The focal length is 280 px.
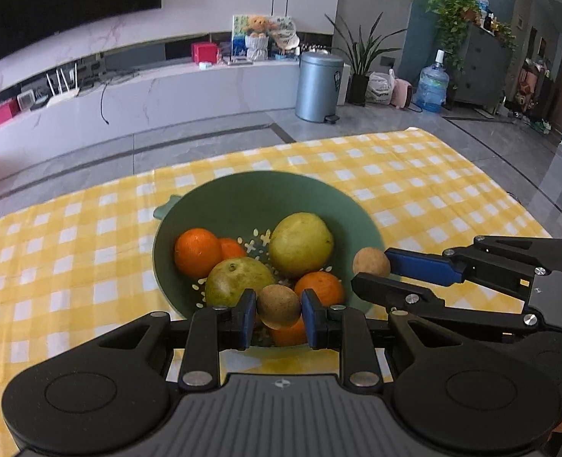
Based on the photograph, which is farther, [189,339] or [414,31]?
[414,31]

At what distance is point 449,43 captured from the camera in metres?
1.846

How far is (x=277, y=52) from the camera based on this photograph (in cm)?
156.4

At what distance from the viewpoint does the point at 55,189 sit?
101.6 cm

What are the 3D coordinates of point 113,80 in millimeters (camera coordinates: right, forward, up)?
(-930, 1216, 817)

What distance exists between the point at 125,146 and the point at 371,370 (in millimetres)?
1541

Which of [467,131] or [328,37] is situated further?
[467,131]

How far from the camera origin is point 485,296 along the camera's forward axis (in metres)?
0.291

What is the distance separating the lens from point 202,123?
147.5cm

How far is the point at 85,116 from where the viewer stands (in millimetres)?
1151

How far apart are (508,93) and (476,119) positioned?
63.66 inches

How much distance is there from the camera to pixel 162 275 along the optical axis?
0.666 ft

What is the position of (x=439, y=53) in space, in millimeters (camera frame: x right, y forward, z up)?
(1350, 1807, 1492)

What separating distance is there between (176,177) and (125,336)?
1.229 ft

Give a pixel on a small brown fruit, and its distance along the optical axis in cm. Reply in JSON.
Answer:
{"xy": [278, 306], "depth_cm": 14.0}

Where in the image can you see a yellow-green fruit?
[238,281]

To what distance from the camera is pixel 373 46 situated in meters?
1.759

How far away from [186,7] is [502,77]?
342.6 cm

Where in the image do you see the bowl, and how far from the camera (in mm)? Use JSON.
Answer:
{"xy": [219, 198], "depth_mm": 289}

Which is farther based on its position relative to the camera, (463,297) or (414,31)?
(414,31)
